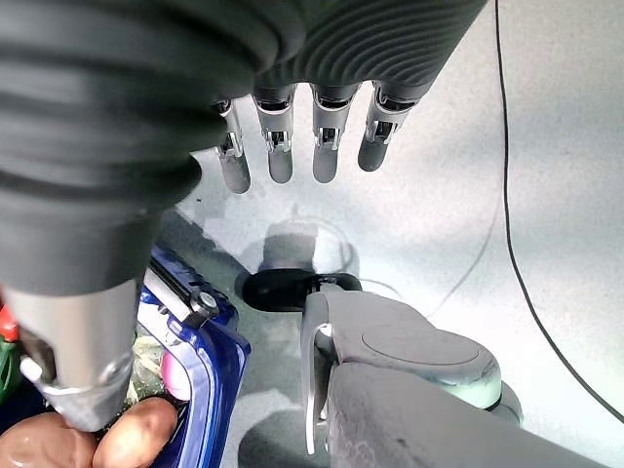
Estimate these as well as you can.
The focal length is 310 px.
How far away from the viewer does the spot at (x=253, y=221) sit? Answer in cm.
55.3 cm.
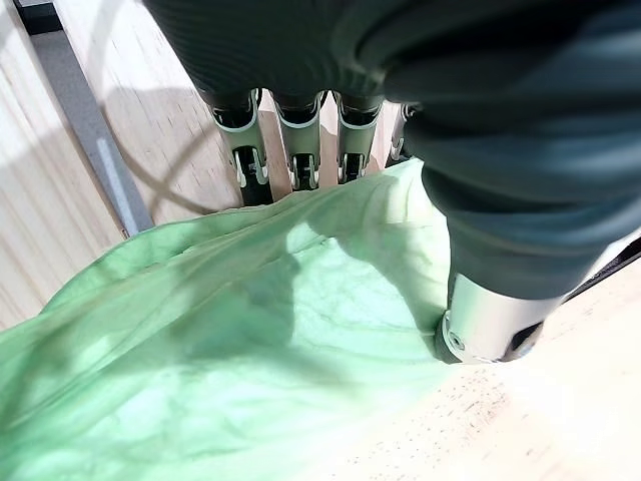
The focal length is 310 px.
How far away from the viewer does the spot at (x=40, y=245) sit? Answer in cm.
12.5 cm.
